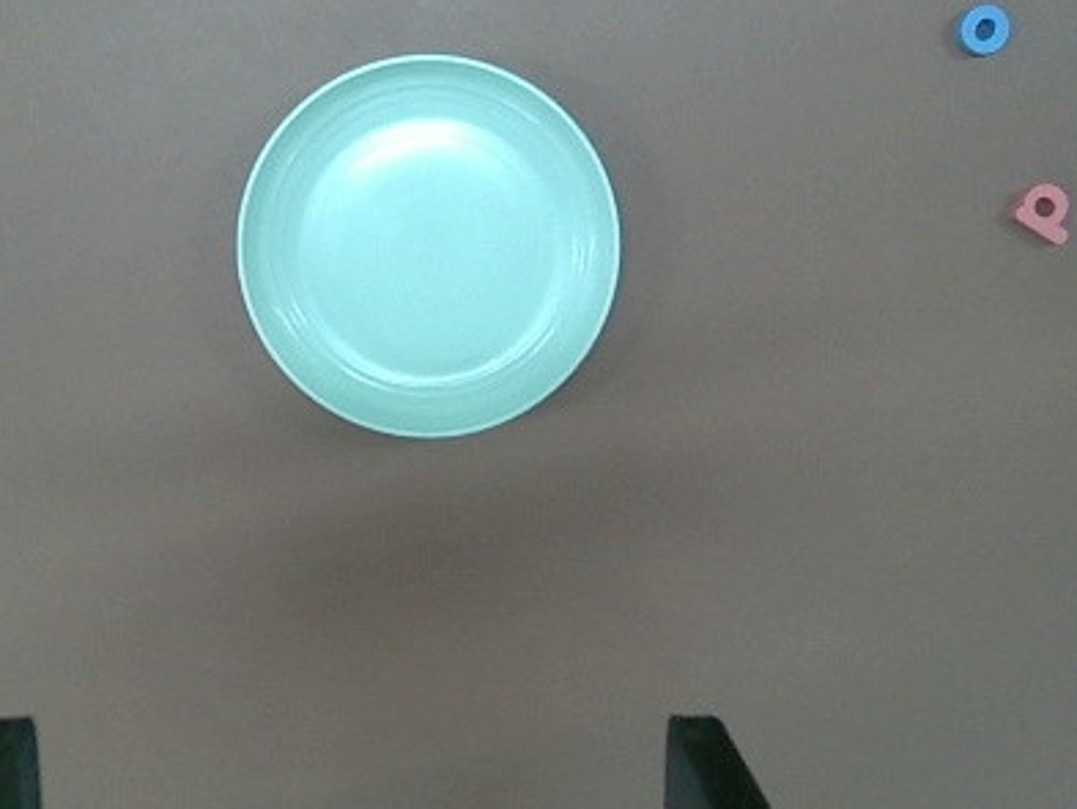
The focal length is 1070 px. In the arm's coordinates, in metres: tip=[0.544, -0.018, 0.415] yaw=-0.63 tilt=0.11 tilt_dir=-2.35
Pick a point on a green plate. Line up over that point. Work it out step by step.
Green plate: pixel (428, 245)
Where the gripper would land: (416, 299)
Offset right in the image ≈ 0.007 m
Offset up in the image ≈ 0.028 m
Image right, in the arm's axes = (cos(yaw), sin(yaw)) = (cos(-0.63), sin(-0.63)) = (0.808, -0.589)
Image up, in the arm's axes = (-sin(yaw), cos(yaw)) = (0.589, 0.808)
Move = offset right × image right + offset up × image up = 0.007 × (0.808, -0.589) + 0.028 × (0.589, 0.808) = (0.022, 0.019) m
Target = tip + move = (0.544, -0.018) + (0.022, 0.019) = (0.566, 0.001) m
Length of the move = √(0.022² + 0.019²) = 0.029 m
Lined up to begin with (within 0.02 m)? 0.029 ≥ 0.02, so no
